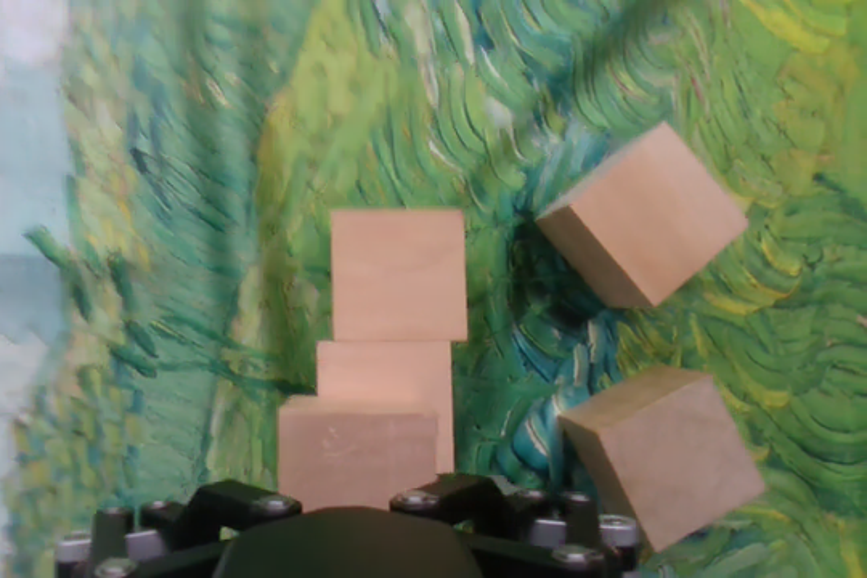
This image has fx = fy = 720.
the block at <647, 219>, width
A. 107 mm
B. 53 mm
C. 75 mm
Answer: C.
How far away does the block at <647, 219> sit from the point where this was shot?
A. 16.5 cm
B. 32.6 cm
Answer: B.
